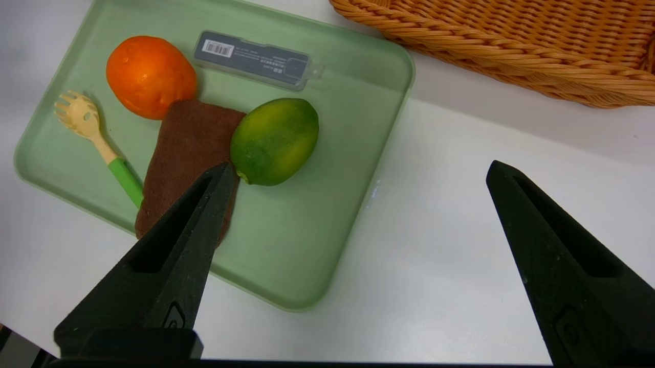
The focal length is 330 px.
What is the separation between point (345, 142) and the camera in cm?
32.1

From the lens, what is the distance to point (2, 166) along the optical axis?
37.8 cm

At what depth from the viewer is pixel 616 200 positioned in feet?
0.91

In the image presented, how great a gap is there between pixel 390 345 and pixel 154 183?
24.1cm

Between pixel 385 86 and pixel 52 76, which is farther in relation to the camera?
pixel 52 76

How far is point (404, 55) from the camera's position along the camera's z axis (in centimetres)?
32.2

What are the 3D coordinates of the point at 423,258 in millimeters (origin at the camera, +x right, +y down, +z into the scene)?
(82, 64, 292)

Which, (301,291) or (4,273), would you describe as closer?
(301,291)

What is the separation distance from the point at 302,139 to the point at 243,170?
2.23 inches

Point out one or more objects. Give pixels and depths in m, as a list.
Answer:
- flat grey translucent rectangular case [255, 61]: 0.334 m
- orange woven wicker basket [512, 46]: 0.225 m

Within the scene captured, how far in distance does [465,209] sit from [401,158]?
0.241 feet

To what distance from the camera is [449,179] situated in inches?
11.88

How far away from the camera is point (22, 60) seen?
1.324 ft

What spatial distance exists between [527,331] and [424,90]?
22.9 cm

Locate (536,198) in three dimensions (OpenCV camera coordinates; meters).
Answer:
(0.059, 0.004, 0.095)

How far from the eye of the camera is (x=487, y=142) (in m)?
0.30

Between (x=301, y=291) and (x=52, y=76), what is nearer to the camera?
(x=301, y=291)

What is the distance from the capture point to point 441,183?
0.30 m
